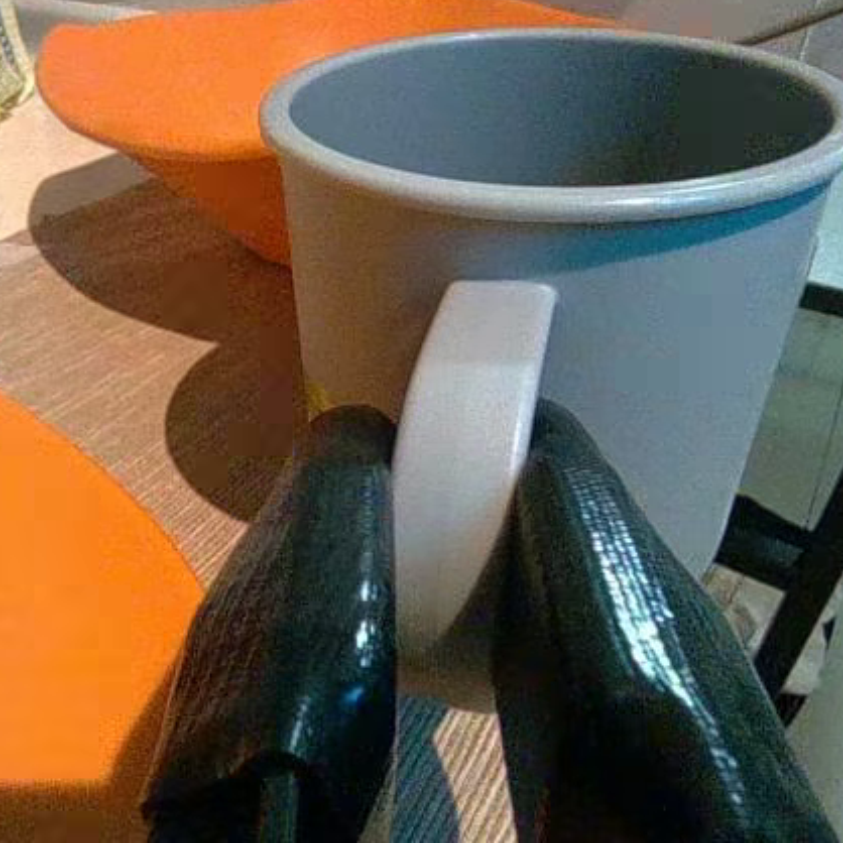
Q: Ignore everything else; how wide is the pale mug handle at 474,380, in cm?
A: 1.1 centimeters, roughly.
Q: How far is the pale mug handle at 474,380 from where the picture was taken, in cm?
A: It's about 8.3 centimeters away.
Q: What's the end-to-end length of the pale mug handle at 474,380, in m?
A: It measures roughly 0.046 meters.
